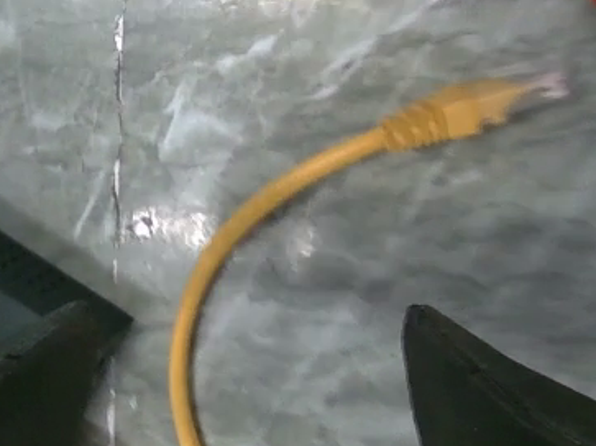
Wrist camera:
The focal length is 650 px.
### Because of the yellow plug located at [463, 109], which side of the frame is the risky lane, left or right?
right

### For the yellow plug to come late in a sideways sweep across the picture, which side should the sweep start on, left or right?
left

